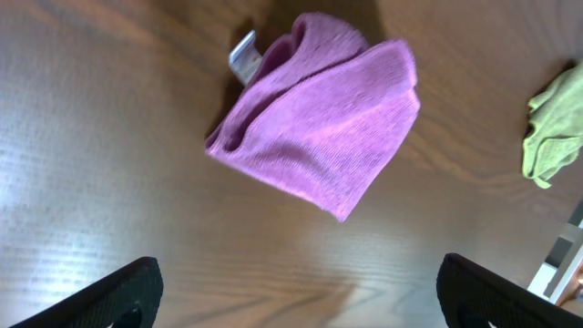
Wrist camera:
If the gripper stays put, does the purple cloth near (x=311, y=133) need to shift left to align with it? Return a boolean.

true

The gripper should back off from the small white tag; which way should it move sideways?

right

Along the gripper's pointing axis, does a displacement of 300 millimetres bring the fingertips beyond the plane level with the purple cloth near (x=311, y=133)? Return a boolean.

true

